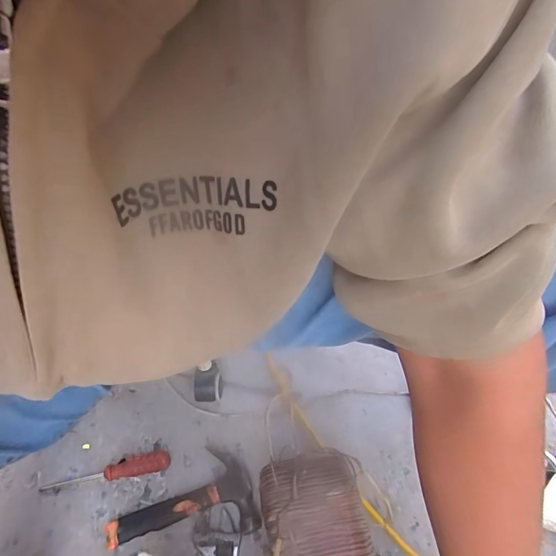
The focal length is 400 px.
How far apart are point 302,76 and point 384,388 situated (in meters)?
0.615

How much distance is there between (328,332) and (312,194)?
25.6 centimetres

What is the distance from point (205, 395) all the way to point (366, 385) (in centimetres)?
27.4

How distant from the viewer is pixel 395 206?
0.581 feet

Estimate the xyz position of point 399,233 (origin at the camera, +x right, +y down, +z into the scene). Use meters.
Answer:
(0.055, -0.020, 0.178)

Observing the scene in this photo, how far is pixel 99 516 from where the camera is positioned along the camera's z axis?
565 mm

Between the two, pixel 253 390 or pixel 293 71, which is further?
pixel 253 390

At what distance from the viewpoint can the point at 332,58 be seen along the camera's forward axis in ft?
0.492

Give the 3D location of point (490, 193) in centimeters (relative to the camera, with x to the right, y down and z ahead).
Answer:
(8.9, -3.5, 16.6)

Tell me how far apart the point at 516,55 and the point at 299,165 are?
90 mm

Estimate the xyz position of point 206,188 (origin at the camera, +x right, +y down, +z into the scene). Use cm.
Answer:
(-3.6, -4.5, 20.1)

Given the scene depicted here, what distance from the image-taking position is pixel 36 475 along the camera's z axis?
1.979 feet

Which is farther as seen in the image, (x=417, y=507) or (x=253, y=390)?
(x=253, y=390)

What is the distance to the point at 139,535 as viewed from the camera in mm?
539

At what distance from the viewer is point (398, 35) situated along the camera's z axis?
0.444ft

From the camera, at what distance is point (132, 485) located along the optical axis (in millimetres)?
592

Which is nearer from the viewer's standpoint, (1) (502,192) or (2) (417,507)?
(1) (502,192)

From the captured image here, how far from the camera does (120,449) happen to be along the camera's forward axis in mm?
630

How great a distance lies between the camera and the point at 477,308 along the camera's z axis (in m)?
0.198

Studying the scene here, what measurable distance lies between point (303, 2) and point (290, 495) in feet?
1.415

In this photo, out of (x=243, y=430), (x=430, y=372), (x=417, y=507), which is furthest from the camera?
(x=243, y=430)

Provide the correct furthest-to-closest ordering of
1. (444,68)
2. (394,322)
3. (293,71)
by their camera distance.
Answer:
(394,322) → (293,71) → (444,68)

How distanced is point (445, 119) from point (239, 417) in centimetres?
59.2
